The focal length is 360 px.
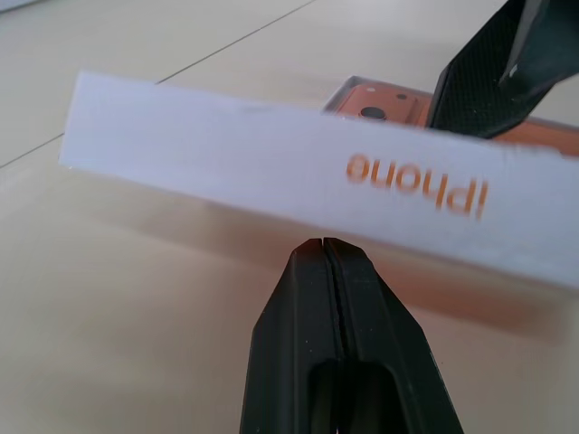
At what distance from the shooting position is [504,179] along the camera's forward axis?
0.260ft

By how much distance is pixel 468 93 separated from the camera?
0.270 ft

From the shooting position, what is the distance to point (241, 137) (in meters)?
0.089

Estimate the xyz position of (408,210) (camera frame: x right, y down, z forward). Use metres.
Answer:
(0.027, -0.002, 0.082)

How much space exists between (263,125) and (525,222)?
0.210ft

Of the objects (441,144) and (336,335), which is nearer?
(336,335)

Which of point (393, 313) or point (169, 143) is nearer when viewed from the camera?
point (393, 313)

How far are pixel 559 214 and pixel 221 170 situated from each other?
0.079 m

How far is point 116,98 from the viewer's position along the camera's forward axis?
0.097 meters

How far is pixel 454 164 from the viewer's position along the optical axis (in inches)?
3.18

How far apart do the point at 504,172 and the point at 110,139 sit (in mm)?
100

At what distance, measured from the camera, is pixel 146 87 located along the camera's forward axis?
0.095 metres

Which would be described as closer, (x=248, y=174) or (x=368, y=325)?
(x=368, y=325)

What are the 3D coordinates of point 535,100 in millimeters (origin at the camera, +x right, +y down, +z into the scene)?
(56, -27, 80)

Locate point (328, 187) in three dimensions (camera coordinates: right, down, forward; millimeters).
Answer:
(9, -7, 85)

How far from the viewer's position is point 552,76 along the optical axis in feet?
0.251

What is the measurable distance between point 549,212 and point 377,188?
0.038 meters

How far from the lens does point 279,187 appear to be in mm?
87

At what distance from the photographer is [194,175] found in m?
0.093

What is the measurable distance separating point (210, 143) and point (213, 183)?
10 mm

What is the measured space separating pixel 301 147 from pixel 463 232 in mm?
42
